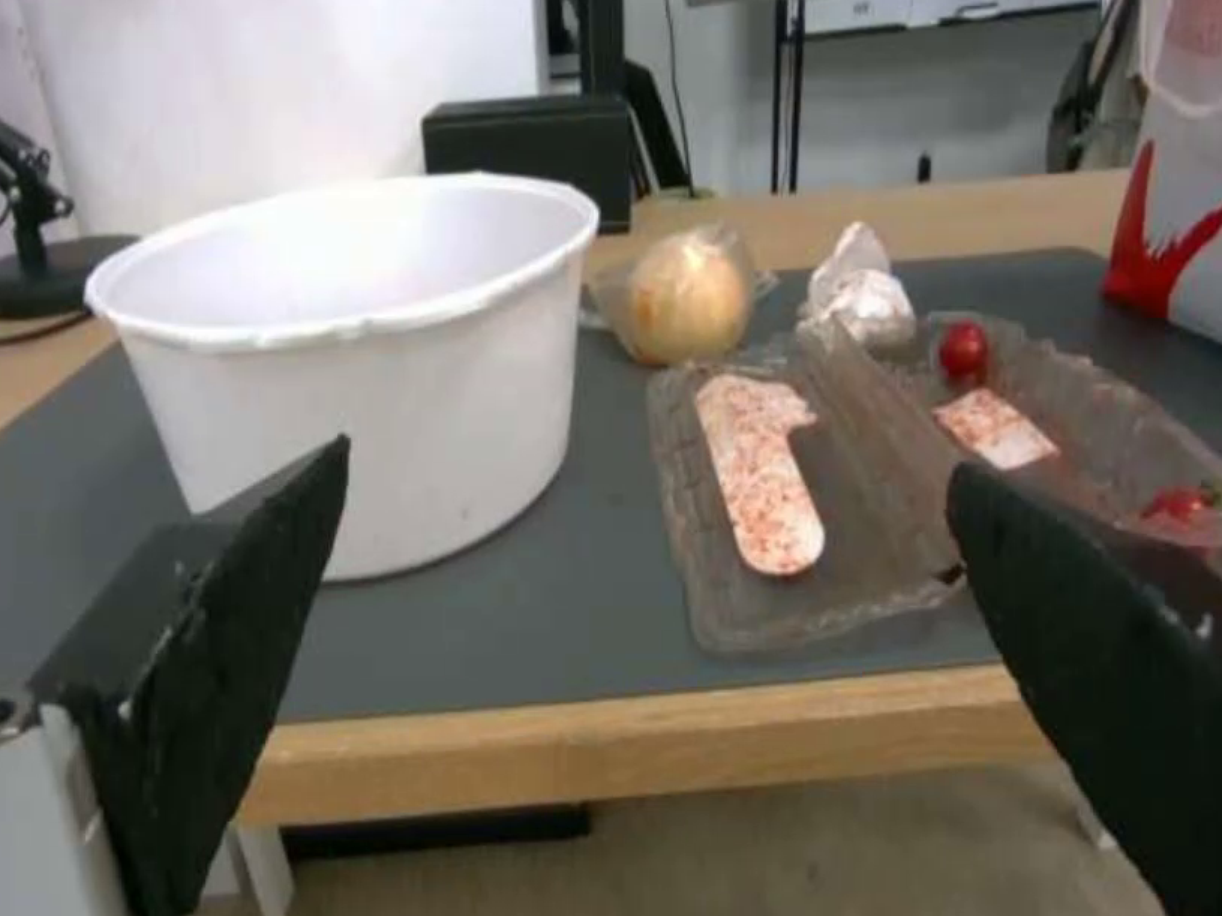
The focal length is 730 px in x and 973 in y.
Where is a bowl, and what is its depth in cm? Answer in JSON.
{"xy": [350, 354], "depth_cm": 25.0}
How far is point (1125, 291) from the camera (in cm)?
49.1
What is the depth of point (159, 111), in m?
0.791
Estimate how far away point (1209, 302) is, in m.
0.422
